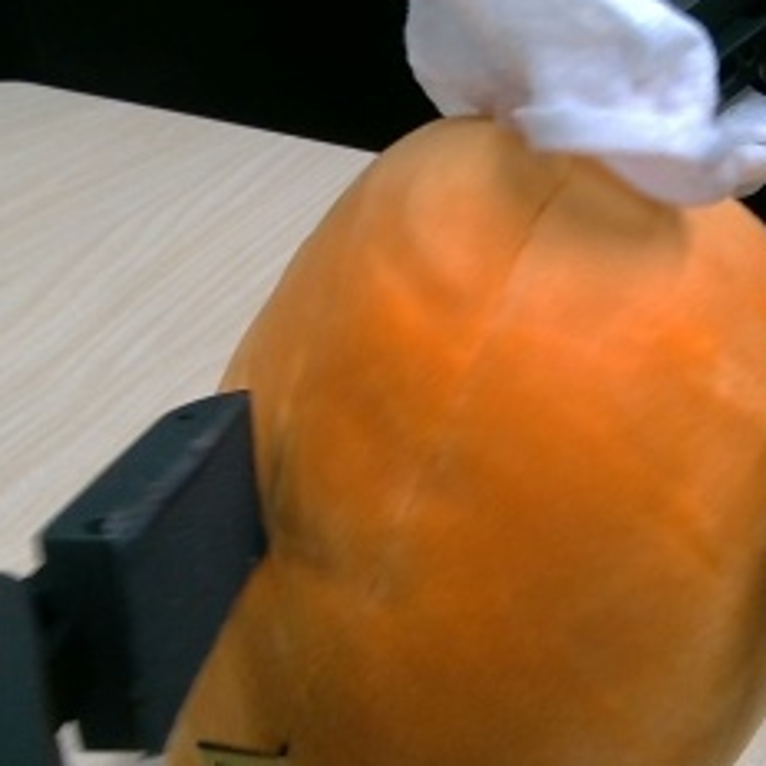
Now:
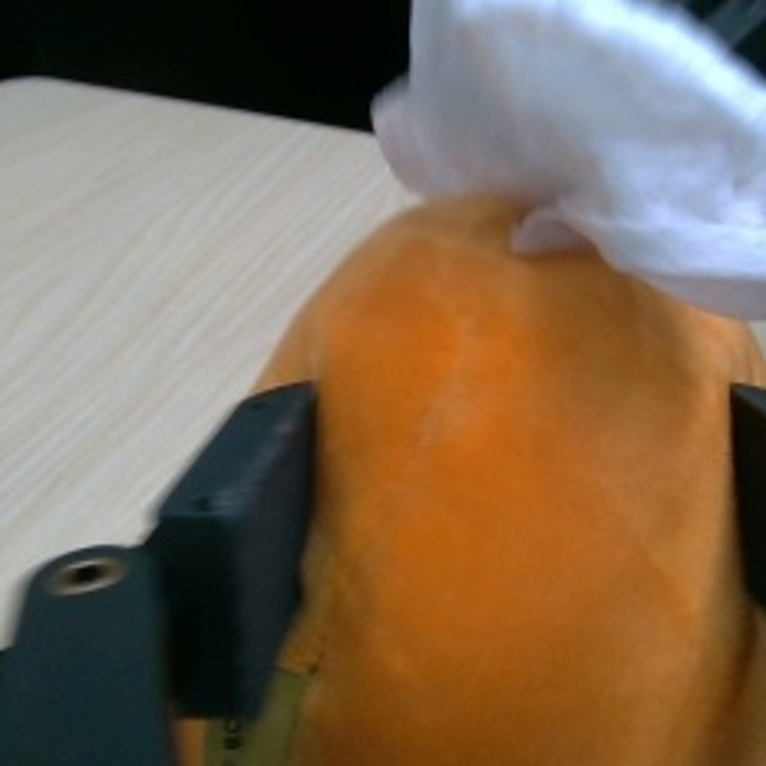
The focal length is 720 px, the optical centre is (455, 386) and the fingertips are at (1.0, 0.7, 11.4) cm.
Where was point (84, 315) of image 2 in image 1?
[26, 320]
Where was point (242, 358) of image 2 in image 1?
[193, 372]
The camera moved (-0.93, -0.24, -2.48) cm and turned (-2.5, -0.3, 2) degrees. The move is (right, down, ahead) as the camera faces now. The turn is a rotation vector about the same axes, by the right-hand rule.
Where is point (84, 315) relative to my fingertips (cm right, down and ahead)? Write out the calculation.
In image 1: (26, 320)
Lens distortion: small
With the camera's turn undone = (26, 320) rotated by (2.5, 0.3, -2) degrees = (27, 303)
Parallax in x = 27 - 84 = -57 px
Pixels from centre = 27 - 455 = -428 px
Depth = (focal length * move right - pixels from centre * move ahead) / parallax = (720 * (-0.93) - (-428) * (-2.48)) / (-57) = (-669.6 - 1061.44) / (-57) = -1731.04 / (-57) = 30.4 cm
Right of the camera ~ -15.8 cm
Down from the camera ~ -3.1 cm
From the fingertips = (right, down, depth) - fingertips = (-15.8, -3.1, 30.4) - (1.0, 0.7, 11.4) = (-16.8, -3.8, 19.0) cm
Between the fingers? no
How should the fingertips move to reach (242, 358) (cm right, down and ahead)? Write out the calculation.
In image 1: (193, 372)
Lens distortion: small
With the camera's turn undone = (193, 372) rotated by (2.5, 0.3, -2) degrees = (196, 350)
Parallax in x = 196 - 242 = -46 px
Pixels from centre = 196 - 455 = -259 px
Depth = (focal length * move right - pixels from centre * move ahead) / parallax = (720 * (-0.93) - (-259) * (-2.48)) / (-46) = (-669.6 - 642.32) / (-46) = -1311.92 / (-46) = 28.5 cm
Right of the camera = (x - centre x) * depth / focal length = (242 - 455) * 28.5 / 720 = -8.4 cm
Down from the camera = (y - centre y) * depth / focal length = (358 - 386) * 28.5 / 720 = -1.1 cm
From the fingertips = (right, down, depth) - fingertips = (-8.4, -1.1, 28.5) - (1.0, 0.7, 11.4) = (-9.4, -1.8, 17.1) cm
Between the fingers? no
